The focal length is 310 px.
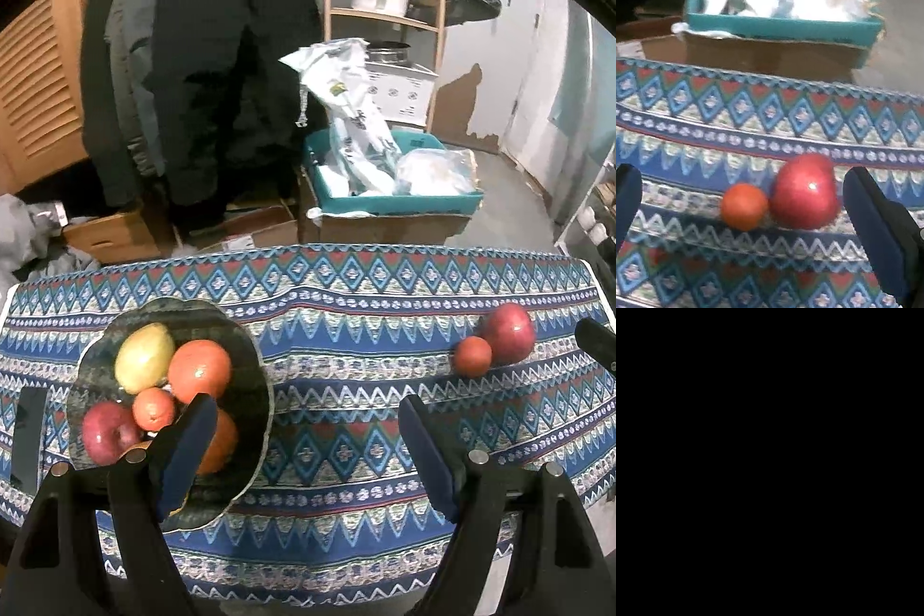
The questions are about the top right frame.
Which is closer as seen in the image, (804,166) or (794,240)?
(804,166)

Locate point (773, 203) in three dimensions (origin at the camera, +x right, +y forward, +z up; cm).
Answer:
(0.4, 28.8, -4.6)

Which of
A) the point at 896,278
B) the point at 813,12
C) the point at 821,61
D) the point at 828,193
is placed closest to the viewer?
the point at 896,278

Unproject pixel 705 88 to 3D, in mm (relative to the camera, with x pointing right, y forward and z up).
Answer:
(-75, 356, 76)

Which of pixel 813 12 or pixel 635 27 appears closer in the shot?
pixel 813 12

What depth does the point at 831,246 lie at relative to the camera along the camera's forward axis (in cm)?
31.2

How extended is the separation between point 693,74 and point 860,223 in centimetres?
30.8

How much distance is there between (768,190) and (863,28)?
345 mm

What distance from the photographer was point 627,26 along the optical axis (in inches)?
27.66

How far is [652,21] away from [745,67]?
351 millimetres

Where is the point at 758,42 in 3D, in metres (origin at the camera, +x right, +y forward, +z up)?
(-0.018, 0.513, 0.190)

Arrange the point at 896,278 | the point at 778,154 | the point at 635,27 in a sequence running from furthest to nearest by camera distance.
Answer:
the point at 635,27, the point at 778,154, the point at 896,278

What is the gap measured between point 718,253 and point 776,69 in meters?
0.386

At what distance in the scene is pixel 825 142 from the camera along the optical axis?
357 mm

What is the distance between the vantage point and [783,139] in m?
0.354

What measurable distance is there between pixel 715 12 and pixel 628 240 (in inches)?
16.59

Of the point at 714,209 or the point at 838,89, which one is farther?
the point at 838,89

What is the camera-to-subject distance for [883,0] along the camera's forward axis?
1.172 m

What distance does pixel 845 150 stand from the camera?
357 millimetres

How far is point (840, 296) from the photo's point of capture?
28.4 centimetres

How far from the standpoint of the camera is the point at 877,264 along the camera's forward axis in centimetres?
8.8

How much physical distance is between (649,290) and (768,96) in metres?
0.246

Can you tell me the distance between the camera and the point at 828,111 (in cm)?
36.4
